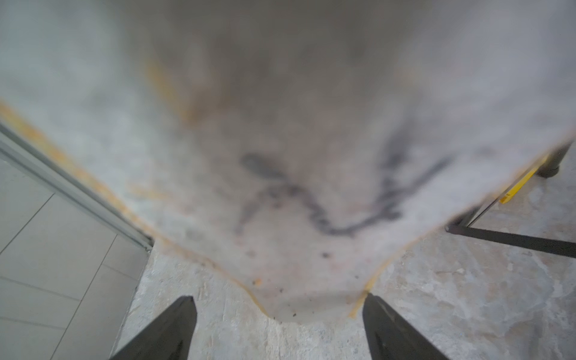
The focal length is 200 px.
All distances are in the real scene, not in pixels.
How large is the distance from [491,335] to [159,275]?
0.468 meters

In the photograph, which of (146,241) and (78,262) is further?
(146,241)

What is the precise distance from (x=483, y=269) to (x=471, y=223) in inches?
2.31

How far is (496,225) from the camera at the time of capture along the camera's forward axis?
27.3 centimetres

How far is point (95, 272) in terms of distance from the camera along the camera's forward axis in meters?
0.305

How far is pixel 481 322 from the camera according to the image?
0.725 feet

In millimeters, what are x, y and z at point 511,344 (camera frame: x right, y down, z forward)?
(238, 150, 206)

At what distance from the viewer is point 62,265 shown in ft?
0.885

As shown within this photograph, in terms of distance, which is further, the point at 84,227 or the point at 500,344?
the point at 84,227

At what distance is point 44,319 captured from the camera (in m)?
0.247

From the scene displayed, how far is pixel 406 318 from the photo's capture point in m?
0.239

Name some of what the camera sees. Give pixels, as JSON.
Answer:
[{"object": "insole", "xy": [296, 187]}]

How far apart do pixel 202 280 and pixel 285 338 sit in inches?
6.33

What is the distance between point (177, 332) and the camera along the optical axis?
3.04 inches

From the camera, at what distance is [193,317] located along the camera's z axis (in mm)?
93

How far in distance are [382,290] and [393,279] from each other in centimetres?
2.1

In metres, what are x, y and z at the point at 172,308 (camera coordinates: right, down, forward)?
(-0.045, 0.046, 0.083)

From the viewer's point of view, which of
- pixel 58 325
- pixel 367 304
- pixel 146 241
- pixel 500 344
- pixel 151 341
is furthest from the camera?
pixel 146 241
